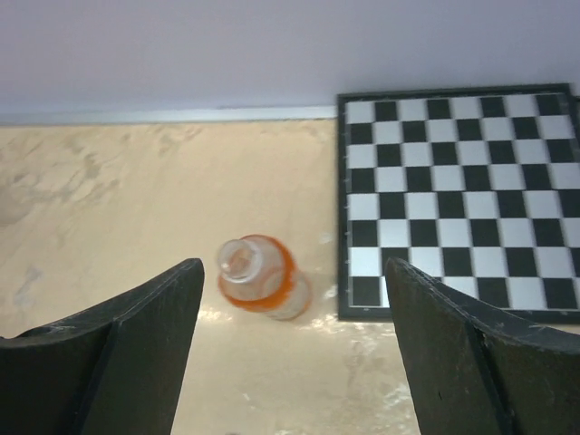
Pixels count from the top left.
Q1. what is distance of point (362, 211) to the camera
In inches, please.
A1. 17.7

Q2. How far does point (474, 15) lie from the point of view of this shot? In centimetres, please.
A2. 38.8

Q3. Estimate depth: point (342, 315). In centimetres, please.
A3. 41.6

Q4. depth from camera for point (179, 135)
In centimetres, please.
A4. 54.7

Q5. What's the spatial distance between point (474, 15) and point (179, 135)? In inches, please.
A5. 16.5

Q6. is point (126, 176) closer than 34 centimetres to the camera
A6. no

